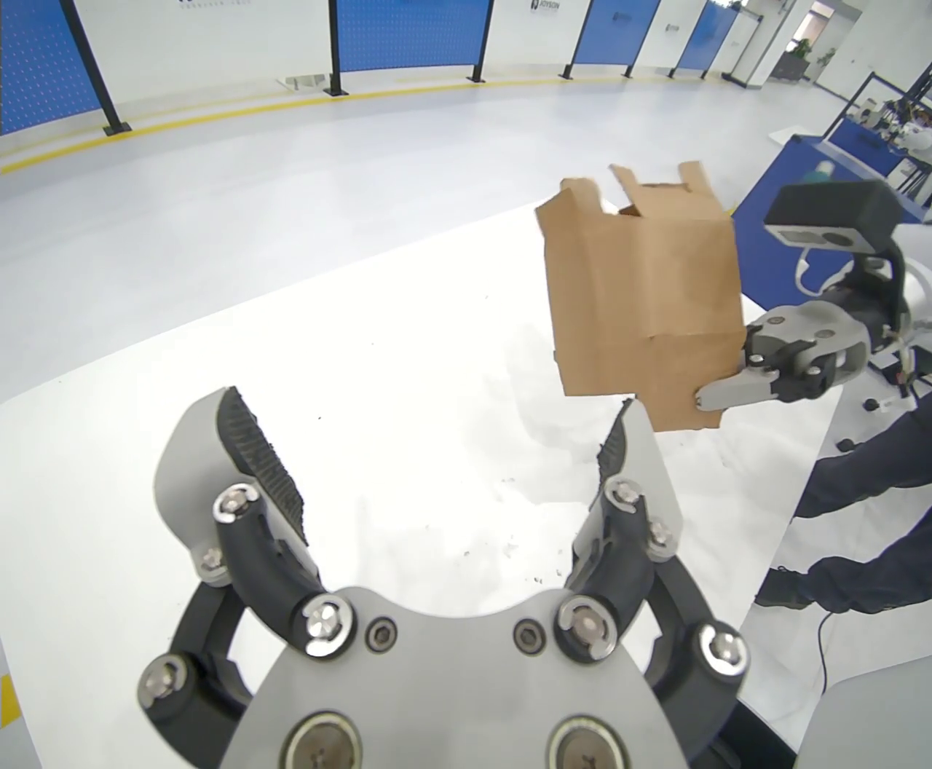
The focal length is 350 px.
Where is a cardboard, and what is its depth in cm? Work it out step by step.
Position in the image: (642, 284)
Edges: (551, 311), (741, 286)
Size in the image = √((741 − 551)² + (311 − 286)²) = 192 px
True size ≈ 13.0 cm
Distance from the camera = focal length × true size / size in the image = 350 × 13.0 / 192 = 23.7 cm
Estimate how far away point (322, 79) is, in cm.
230.0
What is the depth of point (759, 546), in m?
0.347
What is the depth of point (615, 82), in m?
3.800
